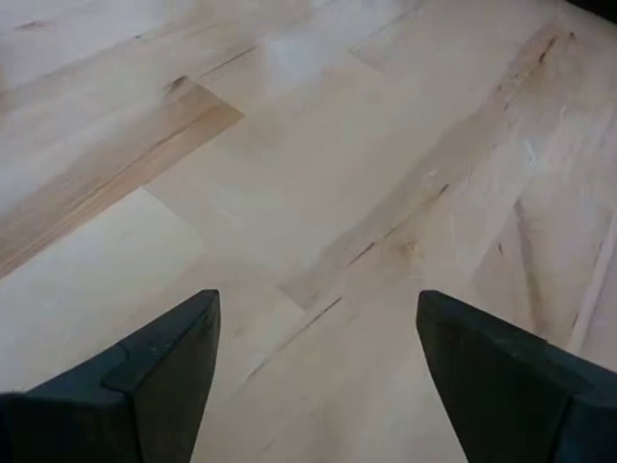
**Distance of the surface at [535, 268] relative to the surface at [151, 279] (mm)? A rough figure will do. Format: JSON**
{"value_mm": 175}

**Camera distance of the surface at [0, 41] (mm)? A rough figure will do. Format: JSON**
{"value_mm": 219}

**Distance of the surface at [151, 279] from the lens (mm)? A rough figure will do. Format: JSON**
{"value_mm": 157}

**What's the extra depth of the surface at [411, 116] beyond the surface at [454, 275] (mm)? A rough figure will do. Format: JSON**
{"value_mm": 64}

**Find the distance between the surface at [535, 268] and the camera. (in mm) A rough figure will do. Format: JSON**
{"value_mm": 203}

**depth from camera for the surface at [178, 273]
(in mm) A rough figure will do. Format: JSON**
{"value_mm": 162}

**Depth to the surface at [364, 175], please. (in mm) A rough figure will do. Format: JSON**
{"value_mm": 216}

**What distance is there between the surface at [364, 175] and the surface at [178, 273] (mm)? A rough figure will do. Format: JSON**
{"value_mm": 107}

